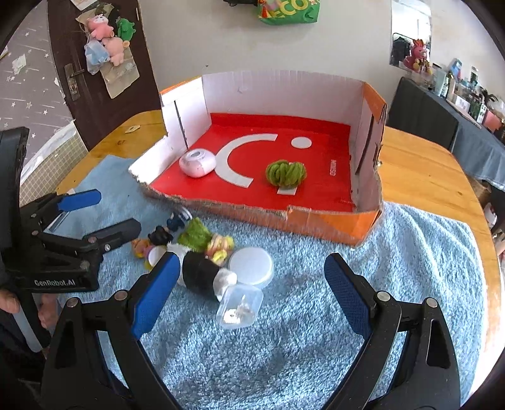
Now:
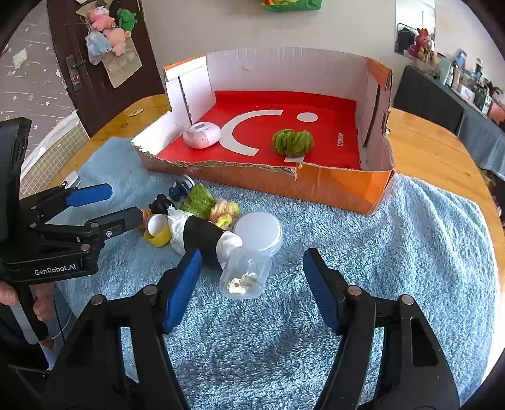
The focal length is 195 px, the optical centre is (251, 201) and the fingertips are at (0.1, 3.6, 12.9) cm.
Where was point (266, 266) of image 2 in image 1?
[258, 298]
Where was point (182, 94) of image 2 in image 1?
[178, 118]
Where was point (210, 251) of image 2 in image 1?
[208, 284]
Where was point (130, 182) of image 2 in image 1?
[128, 207]
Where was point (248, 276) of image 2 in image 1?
[242, 307]
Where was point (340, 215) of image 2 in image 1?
[329, 247]
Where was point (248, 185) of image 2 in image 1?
[242, 218]
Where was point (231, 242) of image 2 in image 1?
[226, 279]
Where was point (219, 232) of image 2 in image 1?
[215, 268]
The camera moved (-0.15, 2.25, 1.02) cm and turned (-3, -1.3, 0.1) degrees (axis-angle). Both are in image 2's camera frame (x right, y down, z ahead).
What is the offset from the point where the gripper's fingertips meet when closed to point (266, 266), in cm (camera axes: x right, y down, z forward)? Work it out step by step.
Same point in image 1: (258, 298)
Lens distortion: too large to triangulate
Estimated depth ≈ 13.1 cm
Right of the camera ≈ 1.1 cm
Down from the camera ≈ 4.5 cm
From the fingertips = (right, down, depth) - fingertips = (1.1, 4.5, 13.1) - (0.1, 3.6, 12.9) = (1.0, 0.9, 0.2) cm
Between the fingers? yes
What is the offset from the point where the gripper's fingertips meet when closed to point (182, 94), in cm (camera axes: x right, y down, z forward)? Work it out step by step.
Same point in image 1: (178, 118)
Lens distortion: too large to triangulate
Estimated depth ≈ 26.0 cm
Right of the camera ≈ -10.7 cm
Down from the camera ≈ -16.9 cm
From the fingertips = (right, down, depth) - fingertips = (-10.7, -16.9, 26.0) - (0.1, 3.6, 12.9) = (-10.8, -20.5, 13.1) cm
Between the fingers? no
